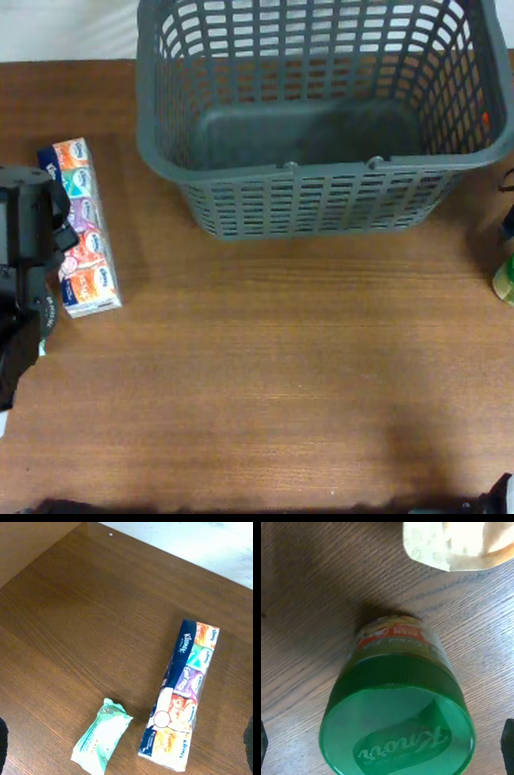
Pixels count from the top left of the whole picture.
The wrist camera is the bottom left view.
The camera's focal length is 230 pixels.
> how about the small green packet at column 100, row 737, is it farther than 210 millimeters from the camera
yes
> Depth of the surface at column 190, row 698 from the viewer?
about 375 millimeters
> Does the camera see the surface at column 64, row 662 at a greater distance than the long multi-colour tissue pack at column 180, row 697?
yes
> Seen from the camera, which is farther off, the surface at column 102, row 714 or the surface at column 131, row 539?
the surface at column 131, row 539
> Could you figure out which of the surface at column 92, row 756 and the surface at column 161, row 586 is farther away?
the surface at column 161, row 586
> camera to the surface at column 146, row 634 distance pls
about 509 millimeters
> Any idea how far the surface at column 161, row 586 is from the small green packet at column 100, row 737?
about 382 millimeters
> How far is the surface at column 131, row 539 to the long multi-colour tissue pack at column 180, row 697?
about 497 millimeters
